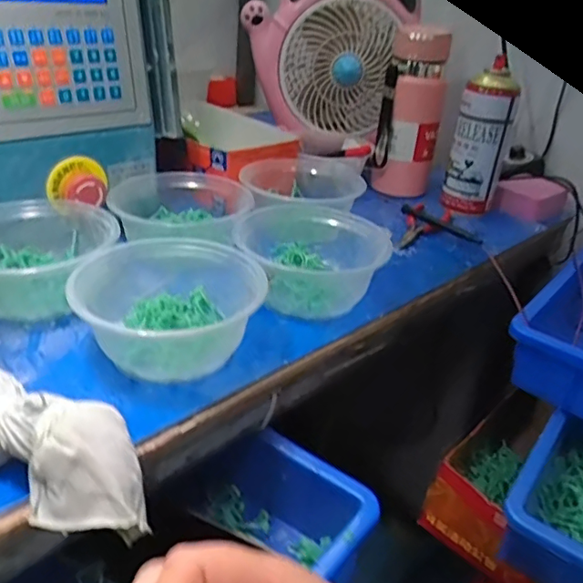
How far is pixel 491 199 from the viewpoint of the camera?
27.52 inches

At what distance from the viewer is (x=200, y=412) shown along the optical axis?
38.0 cm

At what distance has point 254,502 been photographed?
1.522ft

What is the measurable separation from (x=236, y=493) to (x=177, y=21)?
0.843m

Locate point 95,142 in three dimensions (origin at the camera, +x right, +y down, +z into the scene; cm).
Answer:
(-18.6, -14.1, 53.4)

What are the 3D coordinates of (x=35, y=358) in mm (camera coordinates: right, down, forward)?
(-186, 49, 410)

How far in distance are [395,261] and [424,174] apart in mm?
215

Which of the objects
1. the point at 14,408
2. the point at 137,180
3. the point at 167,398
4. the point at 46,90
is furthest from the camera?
the point at 137,180

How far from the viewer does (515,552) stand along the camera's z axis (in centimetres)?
47.7

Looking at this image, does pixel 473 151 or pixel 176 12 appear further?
pixel 176 12

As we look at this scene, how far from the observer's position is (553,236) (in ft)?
2.378

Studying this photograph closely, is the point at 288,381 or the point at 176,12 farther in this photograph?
the point at 176,12

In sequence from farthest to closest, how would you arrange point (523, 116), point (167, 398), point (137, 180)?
point (523, 116)
point (137, 180)
point (167, 398)

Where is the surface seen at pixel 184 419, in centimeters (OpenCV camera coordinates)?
(-7.1, 8.5, 37.4)

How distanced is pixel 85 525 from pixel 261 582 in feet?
0.430

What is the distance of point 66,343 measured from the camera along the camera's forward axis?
425mm

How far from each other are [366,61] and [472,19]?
177 mm

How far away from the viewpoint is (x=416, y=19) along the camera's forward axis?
2.399 feet

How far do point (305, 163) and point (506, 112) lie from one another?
9.32 inches

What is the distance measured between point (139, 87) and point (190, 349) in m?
0.289

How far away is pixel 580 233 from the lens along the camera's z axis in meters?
0.730

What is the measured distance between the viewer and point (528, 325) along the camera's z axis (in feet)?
1.813

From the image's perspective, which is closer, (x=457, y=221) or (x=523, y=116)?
(x=457, y=221)
